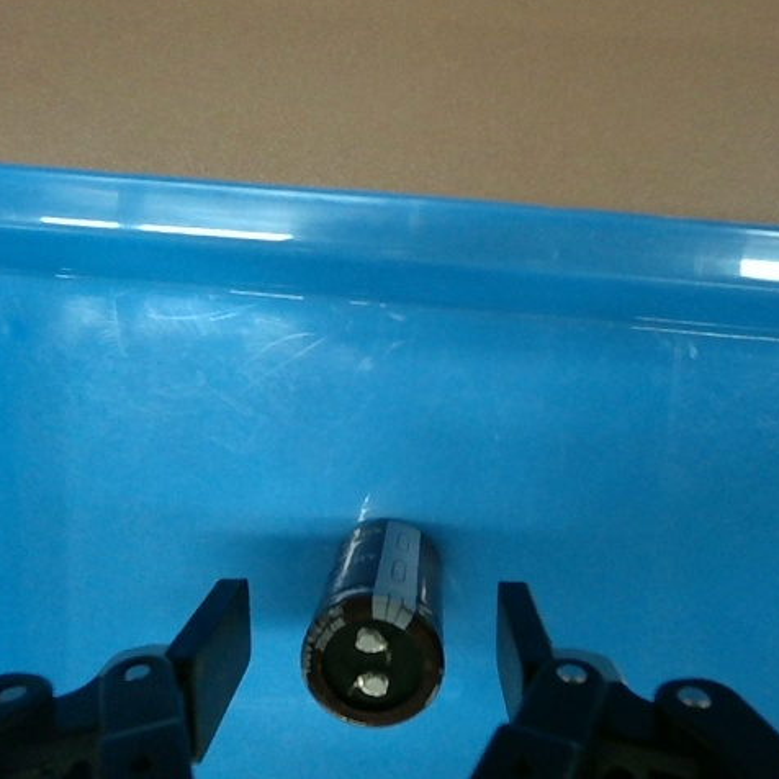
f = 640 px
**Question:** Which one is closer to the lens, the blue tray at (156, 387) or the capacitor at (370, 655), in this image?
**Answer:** the capacitor

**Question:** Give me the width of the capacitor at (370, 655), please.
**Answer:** 2.7 centimetres

